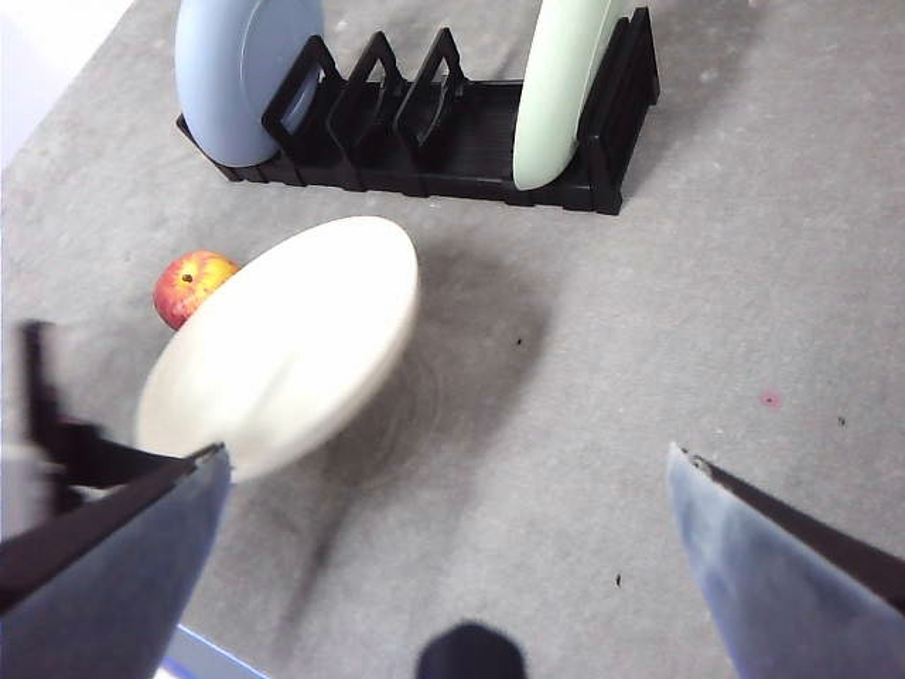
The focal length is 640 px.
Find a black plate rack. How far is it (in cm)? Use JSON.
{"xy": [422, 137], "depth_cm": 53.1}
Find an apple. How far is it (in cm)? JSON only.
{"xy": [200, 272], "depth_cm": 49.4}
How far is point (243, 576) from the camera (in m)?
0.431
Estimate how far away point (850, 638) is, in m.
0.084
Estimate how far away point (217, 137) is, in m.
0.516
